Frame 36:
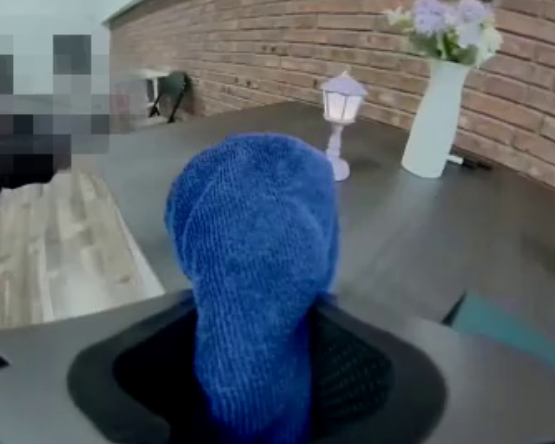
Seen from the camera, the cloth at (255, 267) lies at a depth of 3.6 in.
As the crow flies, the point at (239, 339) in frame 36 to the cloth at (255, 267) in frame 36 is 1.0 in.
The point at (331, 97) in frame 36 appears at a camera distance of 14.5 in.
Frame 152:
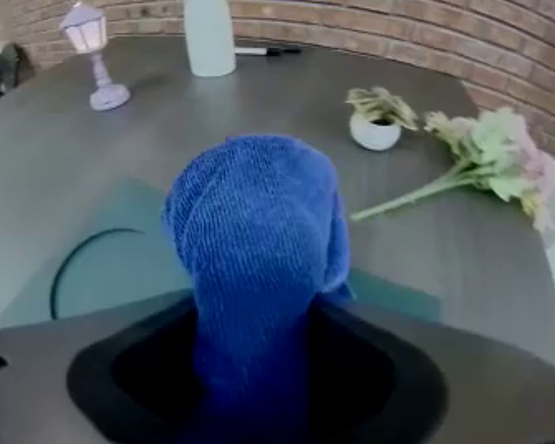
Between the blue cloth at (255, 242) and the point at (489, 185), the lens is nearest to the blue cloth at (255, 242).
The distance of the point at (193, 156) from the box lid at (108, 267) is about 7.7 in.
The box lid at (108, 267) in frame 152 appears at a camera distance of 5.3 in.
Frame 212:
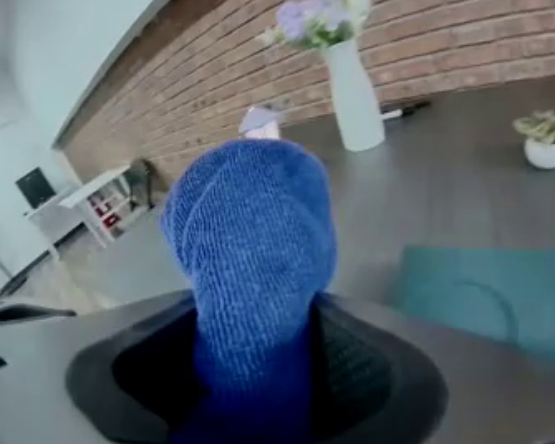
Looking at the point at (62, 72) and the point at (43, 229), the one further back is the point at (43, 229).
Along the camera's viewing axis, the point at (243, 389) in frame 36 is 3.5 in out.
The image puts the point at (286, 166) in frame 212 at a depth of 3.8 in.
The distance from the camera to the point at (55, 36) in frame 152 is 29.6 in.
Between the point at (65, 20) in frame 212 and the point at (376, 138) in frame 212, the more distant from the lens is the point at (65, 20) in frame 212.
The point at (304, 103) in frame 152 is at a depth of 15.2 in.
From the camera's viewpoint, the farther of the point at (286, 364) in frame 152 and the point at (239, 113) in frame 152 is the point at (239, 113) in frame 152.
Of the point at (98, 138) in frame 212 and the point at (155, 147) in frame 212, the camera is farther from the point at (98, 138) in frame 212.
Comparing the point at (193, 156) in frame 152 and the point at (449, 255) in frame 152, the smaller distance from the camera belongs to the point at (449, 255) in frame 152.
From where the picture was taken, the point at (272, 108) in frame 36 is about 33.2 in away.
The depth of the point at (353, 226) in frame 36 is 14.0 in.
